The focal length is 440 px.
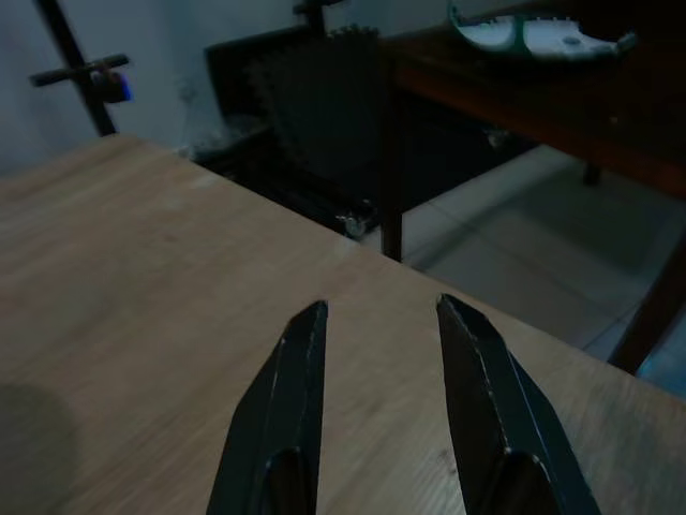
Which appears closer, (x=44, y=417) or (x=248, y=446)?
(x=248, y=446)

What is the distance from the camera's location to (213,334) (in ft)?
0.98

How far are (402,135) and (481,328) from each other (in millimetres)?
866

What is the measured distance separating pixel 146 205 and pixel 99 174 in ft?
0.36

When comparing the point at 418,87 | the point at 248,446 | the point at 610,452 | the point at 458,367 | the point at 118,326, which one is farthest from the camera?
the point at 418,87

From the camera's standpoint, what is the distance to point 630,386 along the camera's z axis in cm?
24.5

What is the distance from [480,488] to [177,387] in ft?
0.77

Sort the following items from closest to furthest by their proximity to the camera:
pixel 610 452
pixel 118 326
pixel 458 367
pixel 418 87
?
1. pixel 458 367
2. pixel 610 452
3. pixel 118 326
4. pixel 418 87

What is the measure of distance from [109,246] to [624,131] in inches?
22.23

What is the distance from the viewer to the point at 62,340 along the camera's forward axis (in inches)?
11.96

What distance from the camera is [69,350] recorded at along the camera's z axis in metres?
0.30

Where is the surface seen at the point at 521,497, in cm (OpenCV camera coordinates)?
(2.6, 3.6, 6.8)

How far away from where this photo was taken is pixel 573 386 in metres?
0.25

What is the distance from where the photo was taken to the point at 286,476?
0.219 feet

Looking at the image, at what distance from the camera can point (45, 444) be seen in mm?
246

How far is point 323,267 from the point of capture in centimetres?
33.9

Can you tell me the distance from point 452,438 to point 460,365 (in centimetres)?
1.5

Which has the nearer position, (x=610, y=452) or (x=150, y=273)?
(x=610, y=452)

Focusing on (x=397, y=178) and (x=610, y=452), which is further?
(x=397, y=178)

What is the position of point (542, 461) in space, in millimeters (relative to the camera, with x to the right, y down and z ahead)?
(27, 29, 64)

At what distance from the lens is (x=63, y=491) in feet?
0.74

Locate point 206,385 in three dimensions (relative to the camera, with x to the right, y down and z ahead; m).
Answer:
(-0.086, 0.076, 0.267)

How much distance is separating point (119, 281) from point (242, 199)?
131mm
